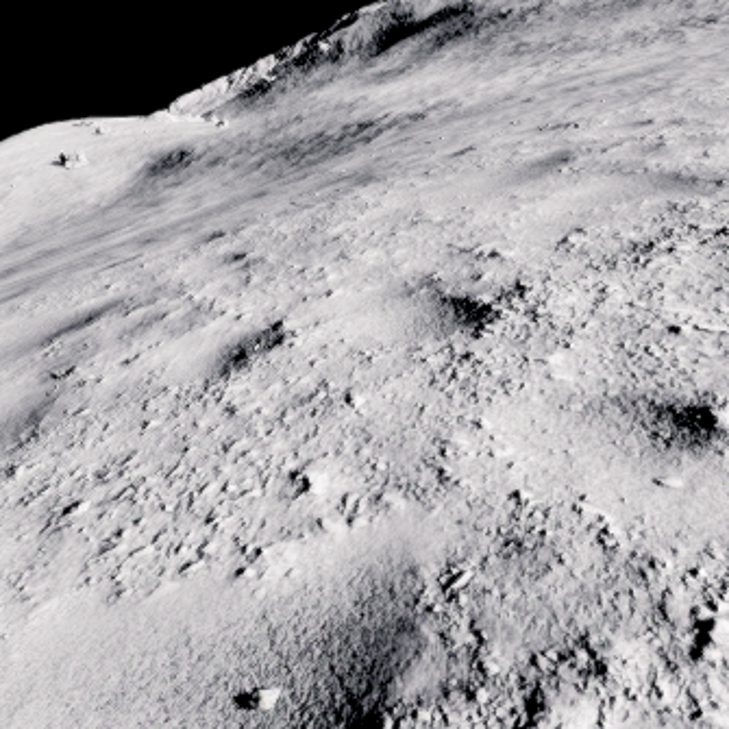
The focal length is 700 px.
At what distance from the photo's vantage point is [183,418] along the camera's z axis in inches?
113

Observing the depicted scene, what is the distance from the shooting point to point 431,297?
369 centimetres

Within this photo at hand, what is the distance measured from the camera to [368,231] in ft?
17.8

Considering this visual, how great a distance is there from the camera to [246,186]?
50132mm

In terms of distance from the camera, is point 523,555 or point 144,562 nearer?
point 523,555

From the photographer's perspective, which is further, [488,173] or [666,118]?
[666,118]

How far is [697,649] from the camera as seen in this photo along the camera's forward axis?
4.61 feet

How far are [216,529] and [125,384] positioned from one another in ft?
5.34

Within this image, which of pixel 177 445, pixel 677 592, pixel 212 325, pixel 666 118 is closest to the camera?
pixel 677 592

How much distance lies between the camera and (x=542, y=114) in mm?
11281

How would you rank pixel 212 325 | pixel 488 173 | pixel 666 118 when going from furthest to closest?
pixel 666 118 → pixel 488 173 → pixel 212 325

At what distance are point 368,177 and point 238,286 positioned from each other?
14.5 feet

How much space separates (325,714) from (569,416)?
4.28 ft

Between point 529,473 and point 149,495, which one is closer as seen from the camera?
point 529,473

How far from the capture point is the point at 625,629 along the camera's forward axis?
4.83 feet

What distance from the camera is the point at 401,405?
8.56ft

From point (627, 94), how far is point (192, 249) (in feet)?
22.9

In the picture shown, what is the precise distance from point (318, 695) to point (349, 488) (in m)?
0.79

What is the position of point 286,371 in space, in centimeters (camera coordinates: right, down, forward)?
(-37, 4, 315)

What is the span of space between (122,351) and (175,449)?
5.07 ft

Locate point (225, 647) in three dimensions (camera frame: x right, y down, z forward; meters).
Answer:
(-0.34, 0.68, 1.59)

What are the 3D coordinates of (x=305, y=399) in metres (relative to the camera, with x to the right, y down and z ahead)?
(-0.25, 0.15, 2.83)

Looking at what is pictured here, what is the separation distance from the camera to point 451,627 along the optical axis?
155 centimetres
